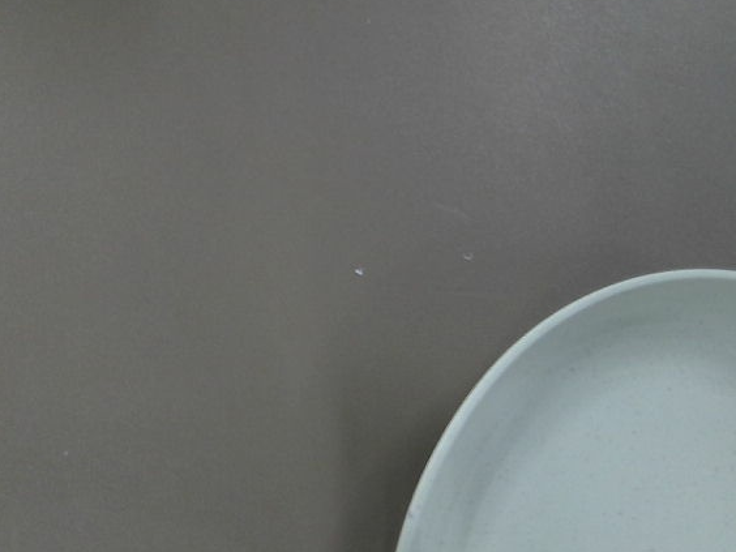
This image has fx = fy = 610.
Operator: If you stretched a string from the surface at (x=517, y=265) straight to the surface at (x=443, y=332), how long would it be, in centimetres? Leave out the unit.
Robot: 3.4
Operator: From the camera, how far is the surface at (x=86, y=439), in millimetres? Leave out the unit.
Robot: 167
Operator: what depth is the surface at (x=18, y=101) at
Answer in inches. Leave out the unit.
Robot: 7.2
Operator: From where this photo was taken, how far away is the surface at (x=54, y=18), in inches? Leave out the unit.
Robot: 7.5
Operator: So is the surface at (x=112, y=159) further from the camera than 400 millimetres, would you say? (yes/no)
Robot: No
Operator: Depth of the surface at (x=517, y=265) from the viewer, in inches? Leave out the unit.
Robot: 7.8
